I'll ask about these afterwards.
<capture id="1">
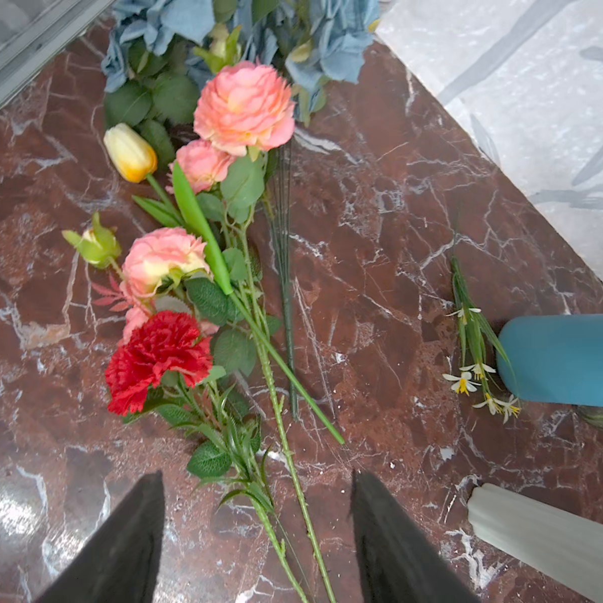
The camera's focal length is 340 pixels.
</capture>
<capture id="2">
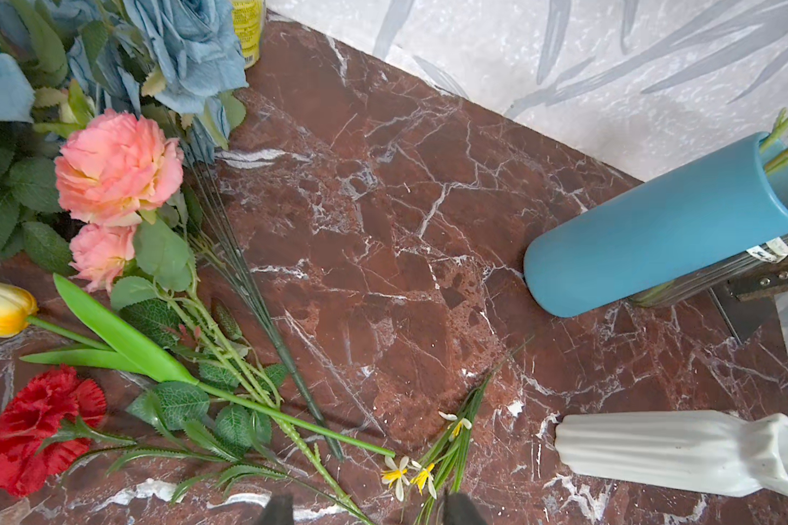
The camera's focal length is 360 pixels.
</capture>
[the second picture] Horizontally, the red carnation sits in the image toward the left.
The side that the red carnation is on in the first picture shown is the left.
